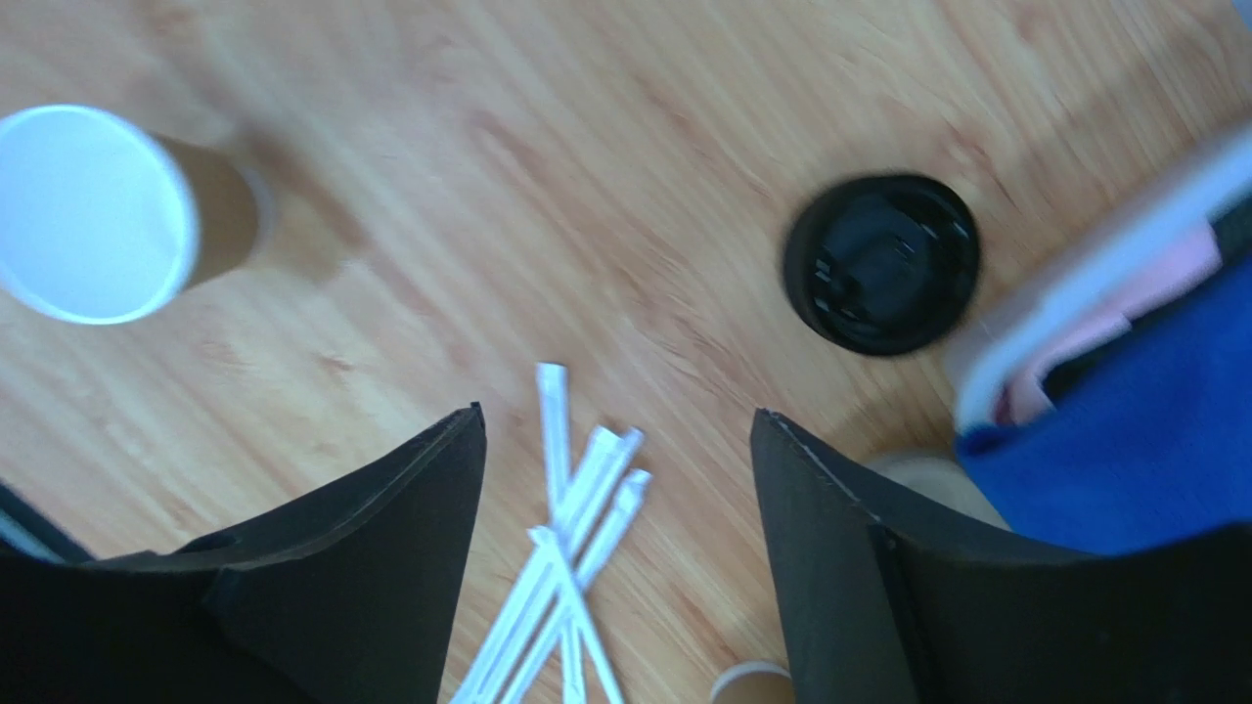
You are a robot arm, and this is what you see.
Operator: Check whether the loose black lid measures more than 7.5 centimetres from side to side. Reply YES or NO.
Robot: YES.
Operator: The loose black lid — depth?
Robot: Approximately 32.6 centimetres.
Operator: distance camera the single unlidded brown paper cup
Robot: About 26.2 centimetres.
